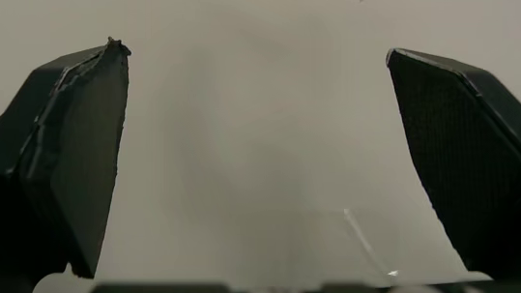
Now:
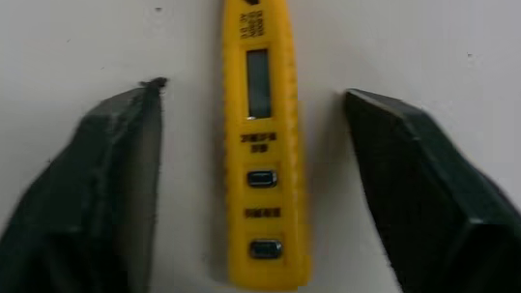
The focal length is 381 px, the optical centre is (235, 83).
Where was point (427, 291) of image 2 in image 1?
on the gripper
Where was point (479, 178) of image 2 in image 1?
on the gripper
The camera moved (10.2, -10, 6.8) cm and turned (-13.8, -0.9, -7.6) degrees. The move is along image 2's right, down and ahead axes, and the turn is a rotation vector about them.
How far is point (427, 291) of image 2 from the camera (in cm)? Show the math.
In image 1: it moves with the camera, so can't triangulate
Depth ≈ 6.4 cm
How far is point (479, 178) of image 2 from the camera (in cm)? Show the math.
In image 1: it moves with the camera, so can't triangulate
Depth ≈ 6.2 cm
